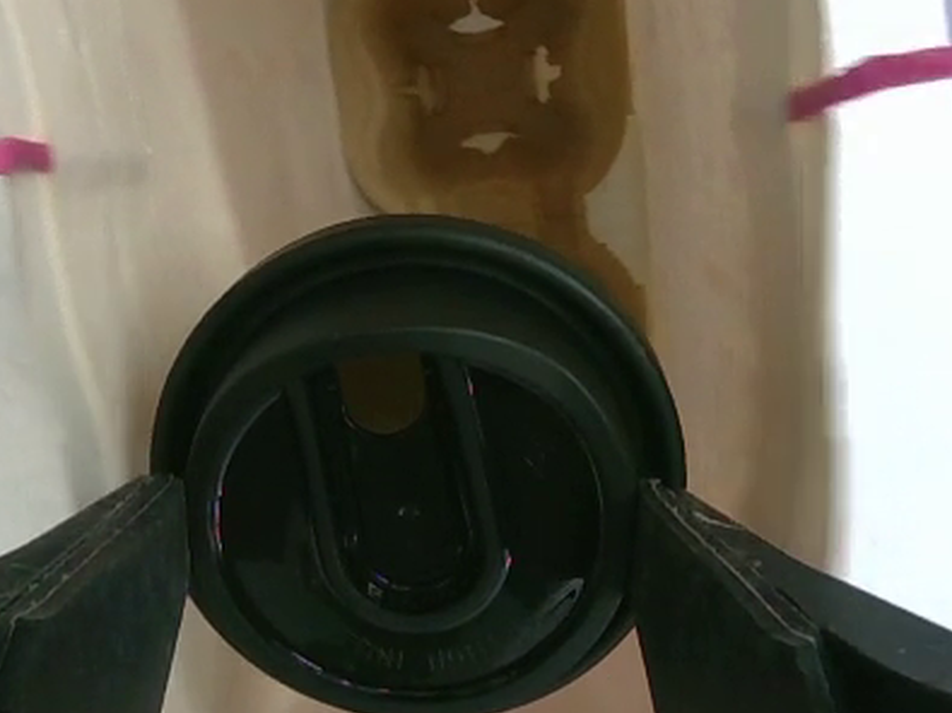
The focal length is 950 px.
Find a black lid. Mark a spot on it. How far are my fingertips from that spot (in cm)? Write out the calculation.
Where the fingertips would meet: at (390, 444), depth ≈ 14.9 cm
Black lid: at (415, 475), depth ≈ 14.6 cm
Ahead = object depth − fingertip depth = 14.6 − 14.9 = -0.3 cm
Right of the fingertips ≈ 0.4 cm
Down from the fingertips ≈ 0.5 cm
Distance = √(ahead² + right² + down²) = √((-0.3)² + 0.4² + 0.5²) = 0.7 cm
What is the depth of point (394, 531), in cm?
14.8
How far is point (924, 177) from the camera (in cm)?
60.7
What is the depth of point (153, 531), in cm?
11.4
